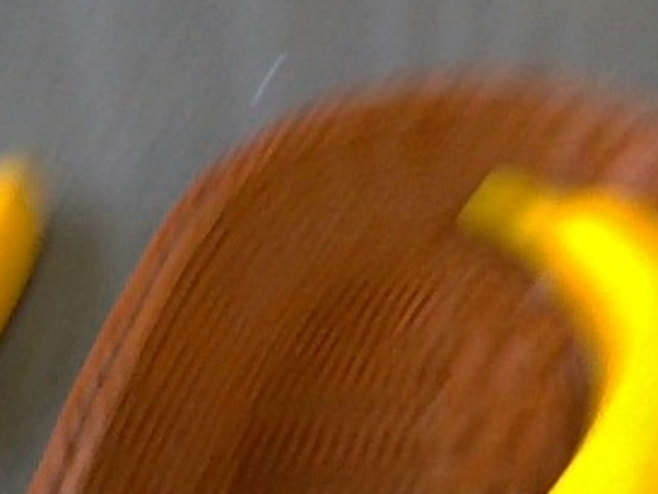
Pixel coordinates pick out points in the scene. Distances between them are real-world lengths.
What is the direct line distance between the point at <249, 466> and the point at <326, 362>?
Approx. 4.9 cm
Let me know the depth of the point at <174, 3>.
Approx. 57.2 cm
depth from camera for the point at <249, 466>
Approx. 30.4 cm
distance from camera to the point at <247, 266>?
Approx. 32.2 cm
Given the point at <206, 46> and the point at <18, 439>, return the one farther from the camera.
The point at <206, 46>
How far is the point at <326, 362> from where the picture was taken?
Approx. 33.4 cm
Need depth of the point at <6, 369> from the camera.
Approx. 34.8 cm
